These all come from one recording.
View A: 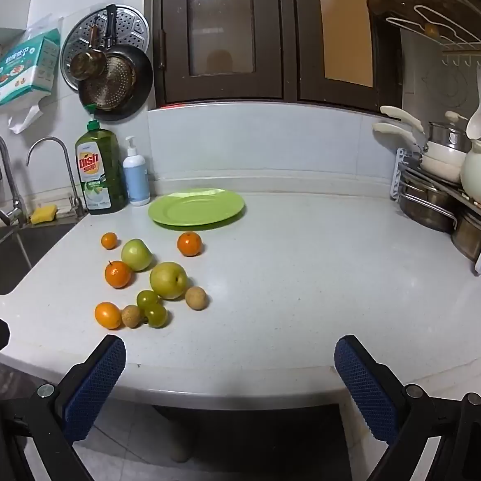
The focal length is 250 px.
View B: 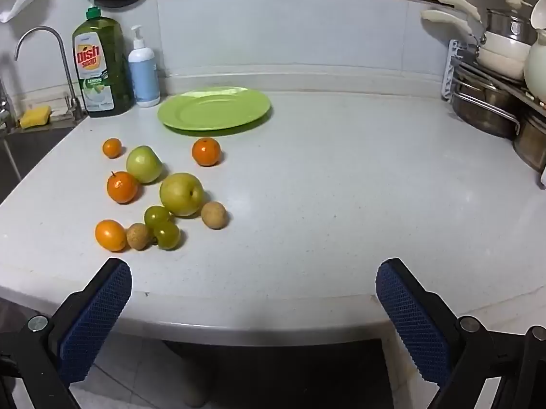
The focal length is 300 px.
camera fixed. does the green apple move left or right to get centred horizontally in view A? Right
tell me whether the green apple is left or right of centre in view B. Left
